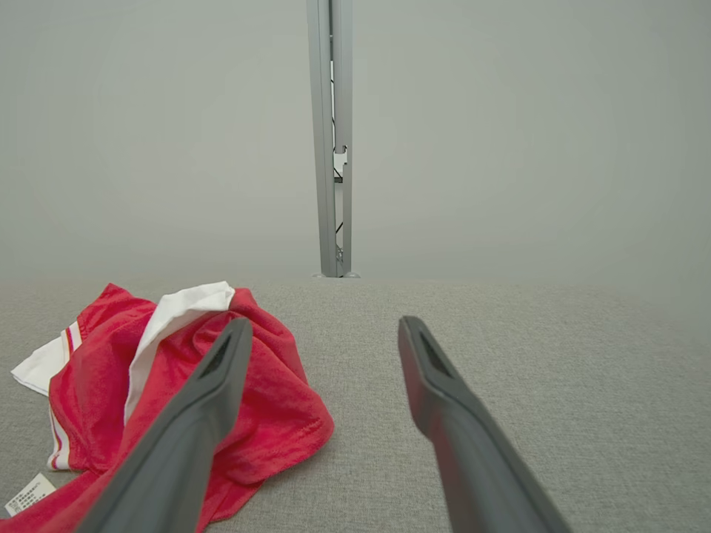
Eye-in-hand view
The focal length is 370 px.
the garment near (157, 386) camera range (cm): 18.1
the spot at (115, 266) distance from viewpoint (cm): 80.9
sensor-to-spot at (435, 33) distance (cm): 63.8
